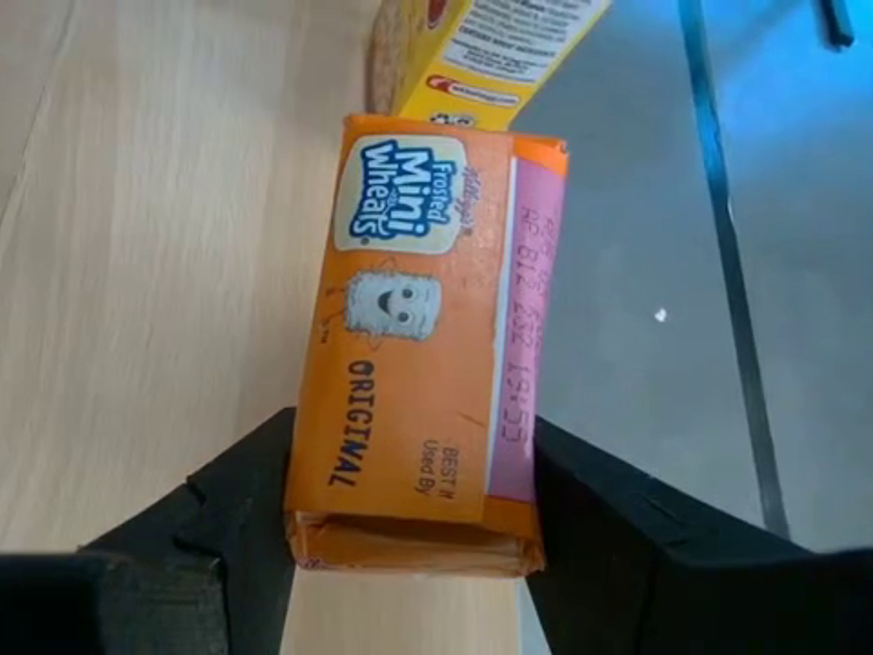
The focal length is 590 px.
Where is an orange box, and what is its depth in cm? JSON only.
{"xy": [410, 473], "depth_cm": 8.0}
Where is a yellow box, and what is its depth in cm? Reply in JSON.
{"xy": [462, 53], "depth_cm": 18.7}
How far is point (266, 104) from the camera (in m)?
0.24
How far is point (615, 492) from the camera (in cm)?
7.0
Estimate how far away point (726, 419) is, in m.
1.55
